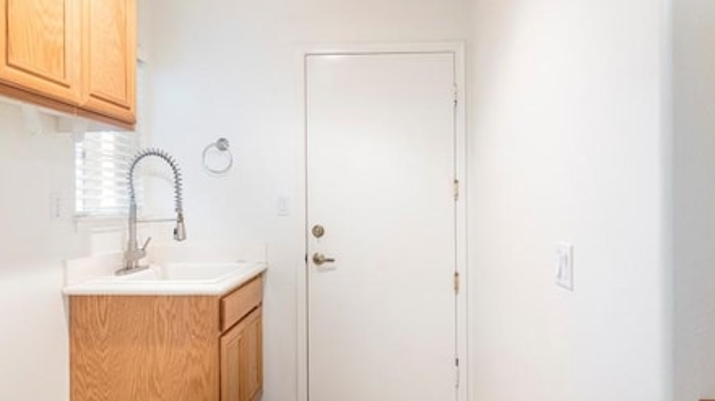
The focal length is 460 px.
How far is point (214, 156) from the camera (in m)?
2.60
